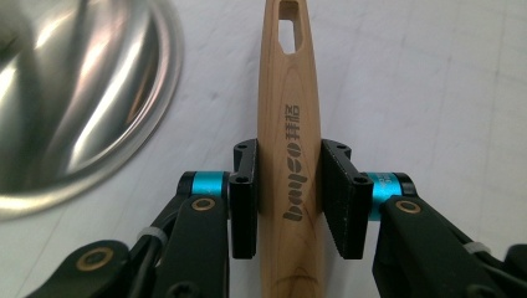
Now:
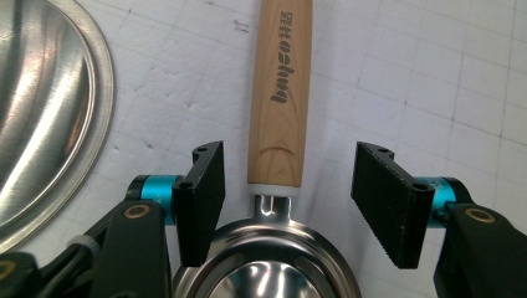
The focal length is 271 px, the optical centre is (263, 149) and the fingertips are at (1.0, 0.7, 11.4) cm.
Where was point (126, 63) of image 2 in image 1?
[190, 26]
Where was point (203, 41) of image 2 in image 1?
[257, 7]
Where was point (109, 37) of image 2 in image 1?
[173, 5]
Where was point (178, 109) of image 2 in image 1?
[238, 65]
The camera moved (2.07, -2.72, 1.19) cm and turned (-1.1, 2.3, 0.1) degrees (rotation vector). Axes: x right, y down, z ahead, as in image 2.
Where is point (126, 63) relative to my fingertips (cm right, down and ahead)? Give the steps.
Match in image 1: (190, 26)
Lens distortion: small
With the camera's turn undone = (190, 26) rotated by (1.1, -2.3, -0.1) degrees = (177, 18)
Parallax in x = 177 − 126 = 51 px
Pixels from centre = 177 − 263 = -86 px
Depth = (focal length × move right − pixels from centre × move ahead) / parallax = (271 × 2.07 − (-86) × 1.19) / 51 = (560.97 − (-102.34)) / 51 = 663.31 / 51 = 13.0 cm
Right of the camera = (x − centre x) × depth / focal length = (126 − 263) × 13.0 / 271 = -6.6 cm
Down from the camera = (y − centre y) × depth / focal length = (63 − 149) × 13.0 / 271 = -4.1 cm
Offset = (right, down, depth) − fingertips = (-6.6, -4.1, 13.0) − (1.0, 0.7, 11.4) = (-7.6, -4.8, 1.6) cm
Would the fingertips close on that exact spot? no
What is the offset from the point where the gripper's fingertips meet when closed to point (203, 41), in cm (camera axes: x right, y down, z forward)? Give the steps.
Match in image 1: (257, 7)
Lens distortion: small
With the camera's turn undone = (257, 7) rotated by (1.1, -2.3, -0.1) degrees = (246, 0)
Parallax in x = 246 − 203 = 43 px
Pixels from centre = 246 − 263 = -17 px
Depth = (focal length × move right − pixels from centre × move ahead) / parallax = (271 × 2.07 − (-17) × 1.19) / 43 = (560.97 − (-20.23)) / 43 = 581.2 / 43 = 13.5 cm
Right of the camera = (x − centre x) × depth / focal length = (203 − 263) × 13.5 / 271 = -3.0 cm
Down from the camera = (y − centre y) × depth / focal length = (41 − 149) × 13.5 / 271 = -5.4 cm
Offset = (right, down, depth) − fingertips = (-3.0, -5.4, 13.5) − (1.0, 0.7, 11.4) = (-4.0, -6.1, 2.1) cm
Would the fingertips close on that exact spot? no
